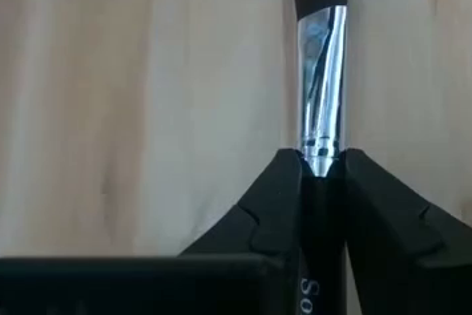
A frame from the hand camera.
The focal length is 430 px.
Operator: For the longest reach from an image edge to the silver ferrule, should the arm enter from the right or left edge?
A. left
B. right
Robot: A. left
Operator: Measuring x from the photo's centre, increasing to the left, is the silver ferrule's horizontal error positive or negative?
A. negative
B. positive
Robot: A. negative
